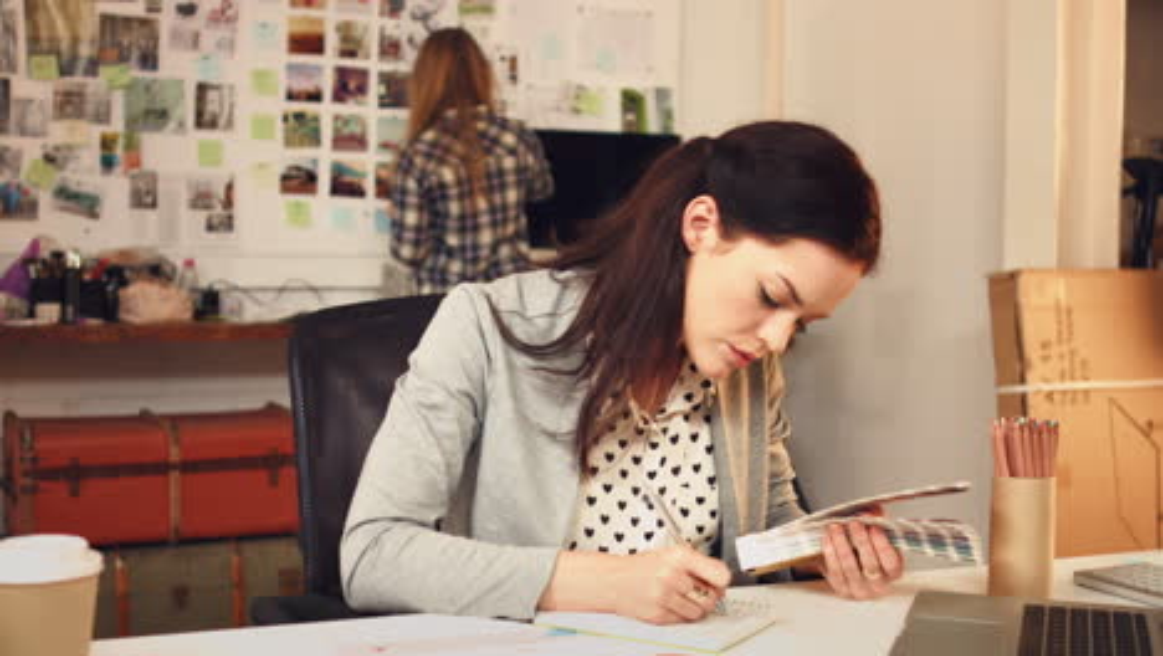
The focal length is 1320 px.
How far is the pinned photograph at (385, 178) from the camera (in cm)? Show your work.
Endpoints: (384, 162), (384, 199)
Real span ~ 11.0 cm
Apparent span = 199 - 162 = 37 px
Depth = focal length * real span / apparent span = 1320 * 11.0 / 37 = 392.4 cm
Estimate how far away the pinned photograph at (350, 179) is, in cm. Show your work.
Endpoints: (329, 178), (367, 178)
Real span ~ 11.0 cm
Apparent span = 367 - 329 = 38 px
Depth = focal length * real span / apparent span = 1320 * 11.0 / 38 = 382.1 cm
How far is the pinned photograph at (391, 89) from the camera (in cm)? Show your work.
Endpoints: (393, 71), (393, 108)
Real span ~ 10.9 cm
Apparent span = 108 - 71 = 37 px
Depth = focal length * real span / apparent span = 1320 * 10.9 / 37 = 388.9 cm
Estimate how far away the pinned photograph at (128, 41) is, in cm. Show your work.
Endpoints: (98, 41), (159, 41)
Real span ~ 16.9 cm
Apparent span = 159 - 98 = 61 px
Depth = focal length * real span / apparent span = 1320 * 16.9 / 61 = 365.7 cm
